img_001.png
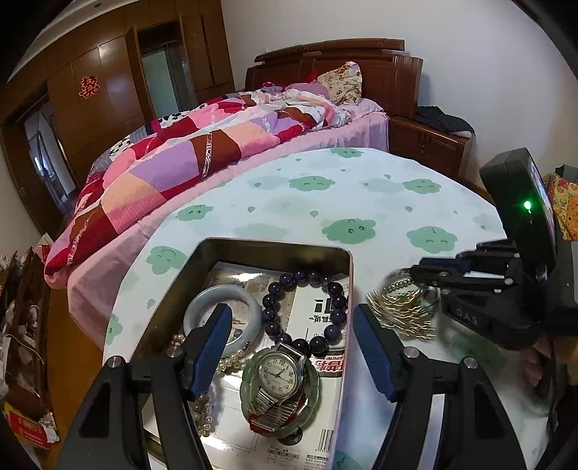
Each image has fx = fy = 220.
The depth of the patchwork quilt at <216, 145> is 760 millimetres.
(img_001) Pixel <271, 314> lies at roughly 185 millimetres from the camera.
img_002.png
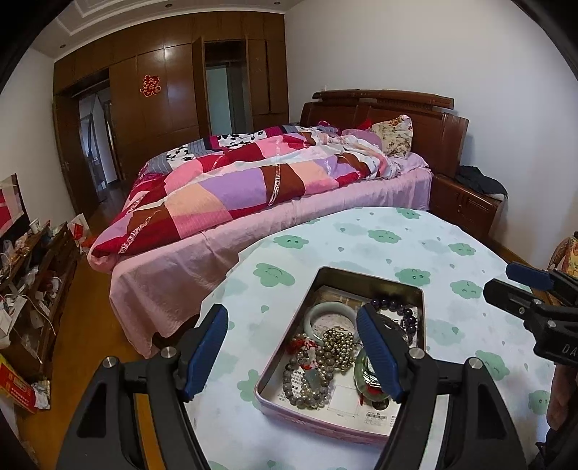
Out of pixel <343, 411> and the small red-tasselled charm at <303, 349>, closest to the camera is pixel <343, 411>.
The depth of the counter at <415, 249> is 388 millimetres.
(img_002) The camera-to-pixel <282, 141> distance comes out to 1225 millimetres.
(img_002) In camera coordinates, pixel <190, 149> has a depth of 1637 millimetres.
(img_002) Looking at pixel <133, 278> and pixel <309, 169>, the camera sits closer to pixel <133, 278>.
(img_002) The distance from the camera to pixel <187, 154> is 1411 millimetres.
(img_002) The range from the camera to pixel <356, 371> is 200 millimetres.
